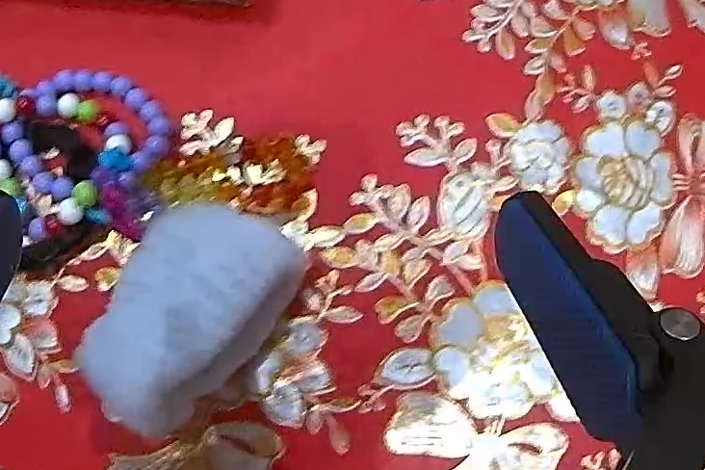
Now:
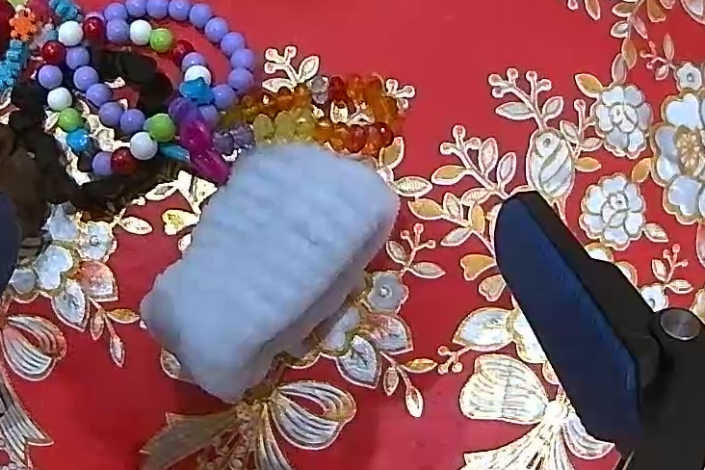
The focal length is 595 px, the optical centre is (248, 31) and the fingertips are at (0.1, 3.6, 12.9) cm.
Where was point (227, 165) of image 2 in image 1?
[142, 227]
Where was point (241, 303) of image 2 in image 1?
[154, 351]
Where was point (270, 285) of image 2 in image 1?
[179, 334]
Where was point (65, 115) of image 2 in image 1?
[5, 184]
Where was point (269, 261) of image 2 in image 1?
[178, 313]
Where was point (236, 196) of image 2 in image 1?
[148, 255]
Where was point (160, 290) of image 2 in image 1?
[87, 341]
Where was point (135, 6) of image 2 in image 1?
[63, 81]
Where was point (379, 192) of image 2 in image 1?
[280, 247]
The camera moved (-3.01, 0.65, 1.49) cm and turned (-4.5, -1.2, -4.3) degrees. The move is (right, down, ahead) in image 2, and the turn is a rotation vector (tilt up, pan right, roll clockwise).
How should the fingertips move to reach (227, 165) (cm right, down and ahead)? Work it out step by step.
In image 1: (142, 227)
Lens distortion: too large to triangulate
Depth ~ 19.1 cm
Right of the camera = (x - centre x) * depth / focal length = (227 - 248) * 19.1 / 595 = -0.7 cm
Down from the camera = (y - centre y) * depth / focal length = (165 - 31) * 19.1 / 595 = 4.3 cm
From the fingertips = (right, down, depth) - fingertips = (-0.7, 4.3, 19.1) - (0.1, 3.6, 12.9) = (-0.8, 0.7, 6.2) cm
Would closing now pinch that exact spot? no
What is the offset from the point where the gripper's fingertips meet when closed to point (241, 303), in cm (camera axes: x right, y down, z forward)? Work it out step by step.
In image 1: (154, 351)
Lens distortion: too large to triangulate
Depth ~ 15.2 cm
Right of the camera ~ -0.2 cm
Down from the camera ~ 7.5 cm
From the fingertips = (right, down, depth) - fingertips = (-0.2, 7.5, 15.2) - (0.1, 3.6, 12.9) = (-0.3, 3.9, 2.3) cm
Would closing now pinch that exact spot? no
